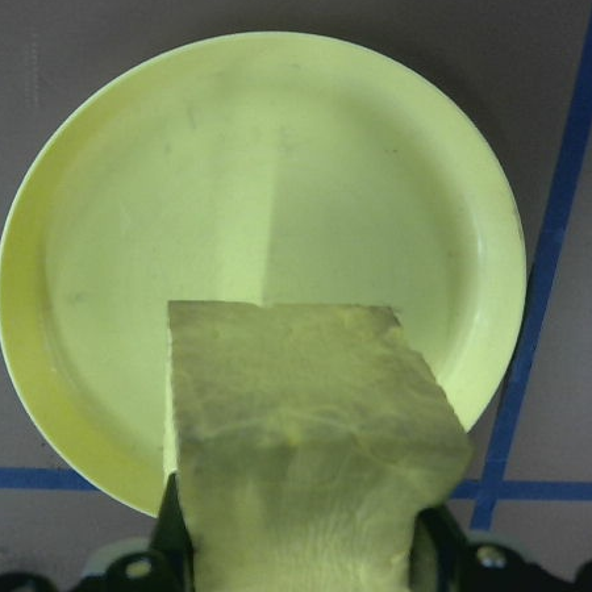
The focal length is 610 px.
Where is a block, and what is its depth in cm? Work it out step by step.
Location: (304, 434)
Opposite edges: (175, 446), (470, 446)
Size in the image = 470 - 175 = 295 px
Physical size ≈ 5.7 cm
Distance = focal length * physical size / size in the image = 610 * 5.7 / 295 = 11.8 cm
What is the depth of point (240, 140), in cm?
21.0
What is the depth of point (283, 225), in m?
0.222
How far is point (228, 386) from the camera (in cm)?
12.8
